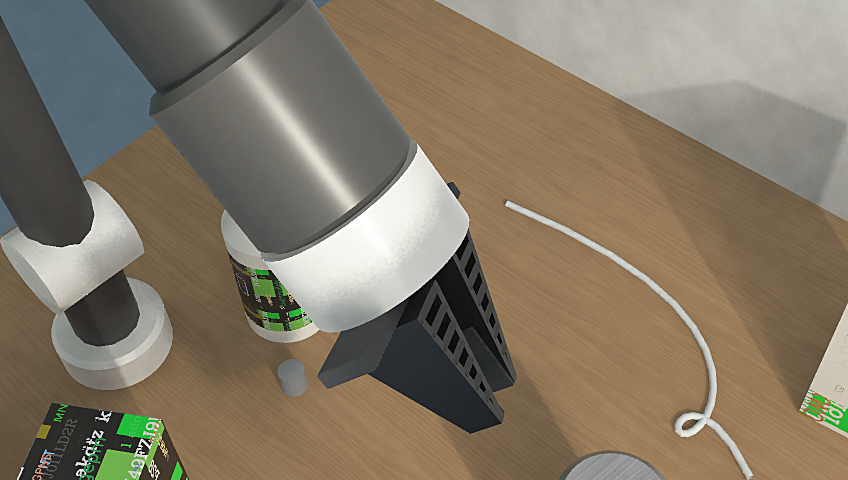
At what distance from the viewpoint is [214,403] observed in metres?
0.778

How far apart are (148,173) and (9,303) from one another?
158 mm

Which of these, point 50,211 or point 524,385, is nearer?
point 50,211

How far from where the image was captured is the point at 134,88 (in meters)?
1.868

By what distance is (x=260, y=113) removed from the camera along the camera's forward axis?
0.307 metres

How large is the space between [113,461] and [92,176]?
44.9 cm

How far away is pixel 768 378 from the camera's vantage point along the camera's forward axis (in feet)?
2.534

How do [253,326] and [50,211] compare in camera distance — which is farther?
[253,326]

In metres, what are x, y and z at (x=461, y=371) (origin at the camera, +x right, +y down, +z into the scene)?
(0.012, 0.042, 0.346)

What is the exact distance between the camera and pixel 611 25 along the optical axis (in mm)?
903

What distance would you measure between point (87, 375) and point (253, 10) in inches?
20.59

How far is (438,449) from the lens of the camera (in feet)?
2.453

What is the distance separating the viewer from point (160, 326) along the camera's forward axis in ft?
2.566

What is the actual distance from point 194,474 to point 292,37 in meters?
0.500

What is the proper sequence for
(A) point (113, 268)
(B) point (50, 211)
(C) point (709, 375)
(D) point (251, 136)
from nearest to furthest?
(D) point (251, 136)
(B) point (50, 211)
(A) point (113, 268)
(C) point (709, 375)

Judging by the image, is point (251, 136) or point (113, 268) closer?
point (251, 136)

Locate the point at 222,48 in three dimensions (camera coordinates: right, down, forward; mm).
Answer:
(-56, -54, 306)

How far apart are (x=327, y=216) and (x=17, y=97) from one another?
367mm

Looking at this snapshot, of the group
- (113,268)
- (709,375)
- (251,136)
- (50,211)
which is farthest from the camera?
(709,375)

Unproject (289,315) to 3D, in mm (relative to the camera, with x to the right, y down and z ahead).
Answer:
(-96, 54, 781)

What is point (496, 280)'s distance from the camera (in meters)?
0.836

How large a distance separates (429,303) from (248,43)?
96mm

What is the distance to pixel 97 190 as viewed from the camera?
710 mm
